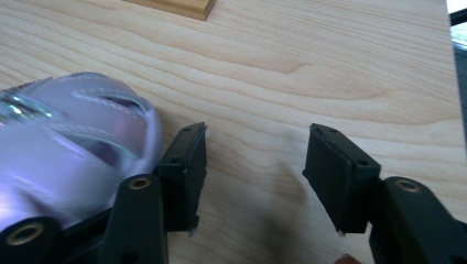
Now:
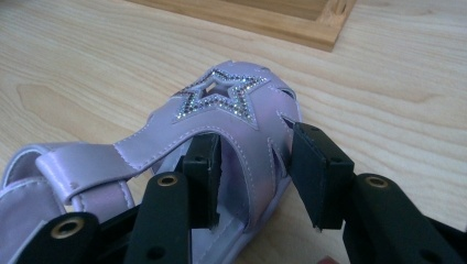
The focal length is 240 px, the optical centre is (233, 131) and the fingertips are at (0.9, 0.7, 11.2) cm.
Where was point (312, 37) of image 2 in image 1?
[182, 4]
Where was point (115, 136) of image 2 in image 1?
out of view
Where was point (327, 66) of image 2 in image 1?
[199, 37]
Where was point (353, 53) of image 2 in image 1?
[228, 21]
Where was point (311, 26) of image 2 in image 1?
out of view
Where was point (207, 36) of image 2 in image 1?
[57, 5]
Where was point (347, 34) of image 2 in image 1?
[224, 0]
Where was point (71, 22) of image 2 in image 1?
out of view
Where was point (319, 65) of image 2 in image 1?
[191, 37]
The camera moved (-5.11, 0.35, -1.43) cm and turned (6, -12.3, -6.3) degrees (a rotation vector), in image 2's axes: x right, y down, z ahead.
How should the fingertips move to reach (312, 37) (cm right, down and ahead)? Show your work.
Same point in image 1: (182, 4)
Lens distortion: small
Without the rotation = (182, 4) rotated by (-6, 12.3, 6.3) degrees = (247, 35)
Shift in x = 247 - 312 = -65 px
Pixels from centre = 247 - 233 = 14 px
Depth = (focal length · move right - pixels from centre · move ahead) / shift = (240 · (-5.11) - 14 · (-1.43)) / (-65) = (-1226.4 - (-20.02)) / (-65) = -1206.38 / (-65) = 18.6 cm
Right of the camera = (x - centre x) · depth / focal length = (312 - 233) · 18.6 / 240 = 6.1 cm
Down from the camera = (y - centre y) · depth / focal length = (37 - 131) · 18.6 / 240 = -7.3 cm
Offset = (right, down, depth) - fingertips = (6.1, -7.3, 18.6) - (0.9, 0.7, 11.2) = (5.2, -8.0, 7.4) cm
Would closing now pinch that exact spot? no
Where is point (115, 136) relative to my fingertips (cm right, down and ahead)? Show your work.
Same point in image 1: out of view, so can't triangulate
Depth by eye ≈ 15.7 cm
Right of the camera = (x - centre x) · depth / focal length = (115 - 233) · 15.7 / 240 = -7.7 cm
Down from the camera = (y - centre y) · depth / focal length = (136 - 131) · 15.7 / 240 = 0.3 cm
Offset = (right, down, depth) - fingertips = (-7.7, 0.3, 15.7) - (0.9, 0.7, 11.2) = (-8.6, -0.4, 4.5) cm
Would closing now pinch that exact spot? no
